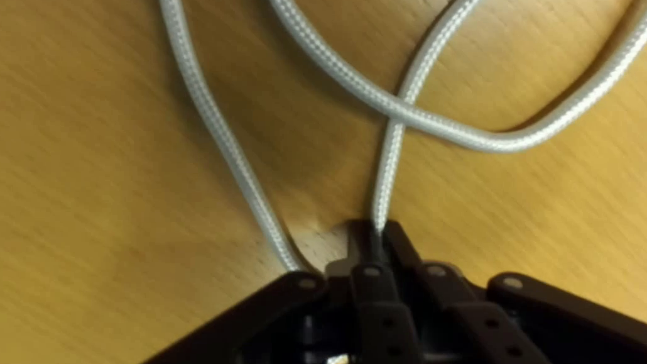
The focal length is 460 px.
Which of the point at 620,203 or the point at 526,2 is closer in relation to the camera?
the point at 526,2

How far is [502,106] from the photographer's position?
161mm

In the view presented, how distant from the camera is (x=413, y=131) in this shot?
0.163m

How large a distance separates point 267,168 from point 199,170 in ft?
0.080

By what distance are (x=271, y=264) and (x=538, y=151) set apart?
0.344 feet

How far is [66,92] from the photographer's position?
0.150 m

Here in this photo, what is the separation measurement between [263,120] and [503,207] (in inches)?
3.68

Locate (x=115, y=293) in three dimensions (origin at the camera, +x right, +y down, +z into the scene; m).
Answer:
(-0.082, 0.044, 0.176)

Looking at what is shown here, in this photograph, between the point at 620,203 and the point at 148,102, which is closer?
the point at 148,102

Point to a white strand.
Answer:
(386, 178)

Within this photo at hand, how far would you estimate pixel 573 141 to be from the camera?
16.7 cm

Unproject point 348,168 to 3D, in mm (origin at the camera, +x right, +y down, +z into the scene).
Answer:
(9, -5, 165)

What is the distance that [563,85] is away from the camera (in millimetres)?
161

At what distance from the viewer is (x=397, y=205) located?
0.563ft

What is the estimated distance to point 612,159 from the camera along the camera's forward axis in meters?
0.171

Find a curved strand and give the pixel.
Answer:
(481, 139)

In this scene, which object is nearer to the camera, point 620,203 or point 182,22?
point 182,22

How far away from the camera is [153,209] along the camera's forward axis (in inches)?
6.53

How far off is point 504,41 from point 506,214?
0.062 meters
